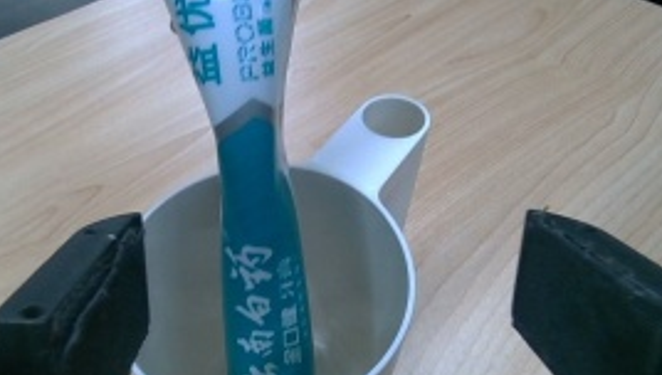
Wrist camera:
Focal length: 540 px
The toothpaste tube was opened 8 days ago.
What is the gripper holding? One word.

Nothing

Q: distance between the hollow handle located at x=389, y=139 and the spot at x=408, y=299 (centimetres)?

about 5.7 cm

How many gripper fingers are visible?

Two fingers

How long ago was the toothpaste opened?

8 days ago

In this photo, does the spot at x=628, y=55 lie less than 20 cm from the point the shot was taken from?

no

I want to know how far the spot at x=435, y=18 is from the camera. In centimetres, please.

about 39.5 cm

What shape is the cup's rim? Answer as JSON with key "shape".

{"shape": "round"}

Is the hollow handle located at x=389, y=139 located more distant from the camera compared to the spot at x=645, y=215?

no

